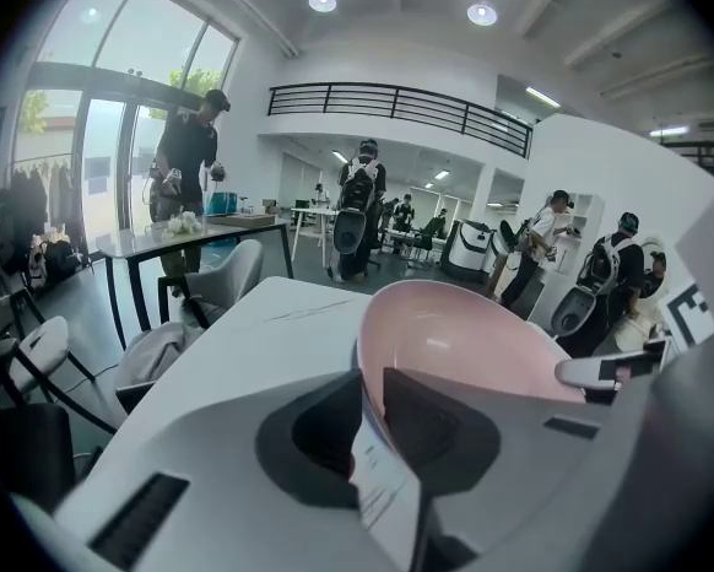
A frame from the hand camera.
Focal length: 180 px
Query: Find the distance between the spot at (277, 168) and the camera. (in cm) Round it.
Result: ~457 cm
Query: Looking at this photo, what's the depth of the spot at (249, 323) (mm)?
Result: ~244 mm
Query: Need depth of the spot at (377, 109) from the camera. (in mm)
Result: ~2881 mm
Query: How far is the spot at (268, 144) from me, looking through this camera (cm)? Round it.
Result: ~384 cm
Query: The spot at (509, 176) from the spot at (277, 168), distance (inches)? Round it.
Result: ~231 in
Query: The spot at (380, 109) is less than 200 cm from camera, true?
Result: nope
